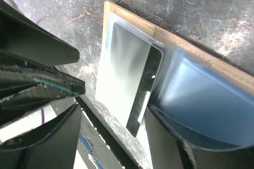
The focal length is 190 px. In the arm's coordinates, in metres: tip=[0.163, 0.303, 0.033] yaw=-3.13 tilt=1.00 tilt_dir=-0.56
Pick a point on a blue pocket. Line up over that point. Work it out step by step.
Blue pocket: pixel (212, 107)
Spot straight below the gripper: (132, 99)
Error right in the image ≈ 0.066 m
Error up in the image ≈ 0.022 m (as if seen from straight overhead; perspective puts the point's pixel below the landing spot)
Image right, in the arm's axes = (cos(yaw), sin(yaw)) = (cos(-3.13), sin(-3.13)) = (-1.000, -0.012)
Image up, in the arm's axes = (-sin(yaw), cos(yaw)) = (0.012, -1.000)
Move = error right * image right + error up * image up = 0.066 * (-1.000, -0.012) + 0.022 * (0.012, -1.000) = (-0.066, -0.023) m
Target = tip + move = (0.163, 0.303) + (-0.066, -0.023) = (0.097, 0.280) m
Length of the move = sqrt((-0.066)^2 + (-0.023)^2) = 0.070 m
Lined up to begin with (within 0.02 m)? 0.070 >= 0.02, so no
